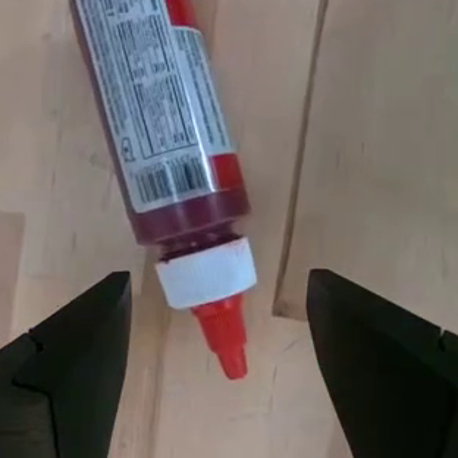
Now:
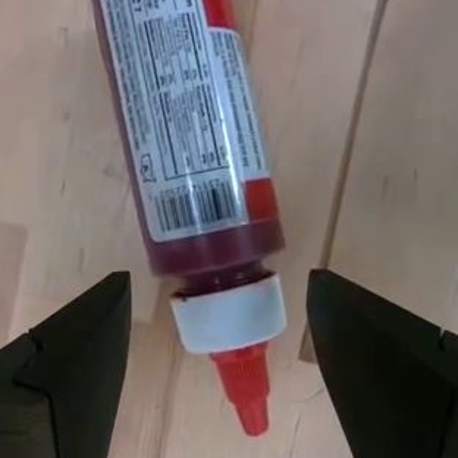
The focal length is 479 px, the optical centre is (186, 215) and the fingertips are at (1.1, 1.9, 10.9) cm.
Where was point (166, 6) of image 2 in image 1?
[135, 10]
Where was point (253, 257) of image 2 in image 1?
[223, 220]
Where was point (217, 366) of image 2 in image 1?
[199, 319]
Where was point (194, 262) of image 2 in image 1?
[173, 227]
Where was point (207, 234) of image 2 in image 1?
[182, 202]
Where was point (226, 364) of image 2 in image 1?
[206, 317]
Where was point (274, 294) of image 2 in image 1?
[244, 253]
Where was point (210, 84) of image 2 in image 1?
[177, 74]
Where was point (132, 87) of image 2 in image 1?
[110, 81]
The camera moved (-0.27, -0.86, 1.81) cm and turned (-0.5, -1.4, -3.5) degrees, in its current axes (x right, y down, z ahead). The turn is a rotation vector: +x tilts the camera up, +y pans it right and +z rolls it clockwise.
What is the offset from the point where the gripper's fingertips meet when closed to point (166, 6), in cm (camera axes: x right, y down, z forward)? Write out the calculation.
In image 1: (135, 10)
Lens distortion: small
With the camera's turn undone = (135, 10) rotated by (0.5, 1.4, 3.5) degrees = (159, 3)
Parallax in x = 159 - 166 = -7 px, too small to triangulate
Estimated depth ≈ 11.0 cm
Right of the camera = (x - centre x) × depth / focal length = (166 - 186) × 11.0 / 479 = -0.5 cm
Down from the camera = (y - centre y) × depth / focal length = (6 - 215) × 11.0 / 479 = -4.8 cm
Offset = (right, down, depth) - fingertips = (-0.5, -4.8, 11.0) - (1.1, 1.9, 10.9) = (-1.6, -6.7, 0.1) cm
Would closing now pinch that exact spot? no
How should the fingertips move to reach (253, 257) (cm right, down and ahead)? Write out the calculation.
In image 1: (223, 220)
Lens distortion: small
With the camera's turn undone = (223, 220) rotated by (0.5, 1.4, 3.5) degrees = (235, 218)
Parallax in y = 218 - 257 = -39 px
Pixels from centre = 218 - 215 = 3 px
Depth = (focal length × move down - pixels from centre × move ahead) / parallax = (479 × (-0.86) - 3 × 1.81) / (-39) = (-411.94 - 5.43) / (-39) = -417.37 / (-39) = 10.7 cm
Right of the camera = (x - centre x) × depth / focal length = (253 - 186) × 10.7 / 479 = 1.5 cm
Down from the camera = (y - centre y) × depth / focal length = (257 - 215) × 10.7 / 479 = 0.9 cm
Offset = (right, down, depth) - fingertips = (1.5, 0.9, 10.7) - (1.1, 1.9, 10.9) = (0.4, -1.0, -0.2) cm
Would closing now pinch that exact spot? yes
